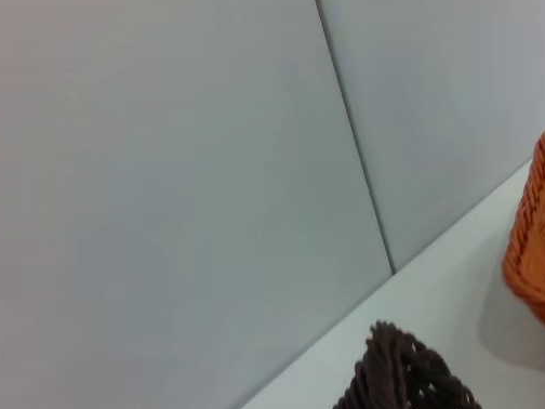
If I drew a straight line from the surface at (273, 39) to the surface at (28, 367), how long would it be?
=> Approximately 11.1 inches.
Between the surface at (343, 199) and the surface at (135, 370), what's closest to the camera?
=> The surface at (135, 370).
What's the camera's distance to the surface at (28, 367)?
=> Approximately 16.8 inches.
Check which of the surface at (459, 306) and the surface at (191, 302) is farther from the camera.
=> The surface at (459, 306).
please estimate depth for the surface at (5, 264)
=> Approximately 15.7 inches.
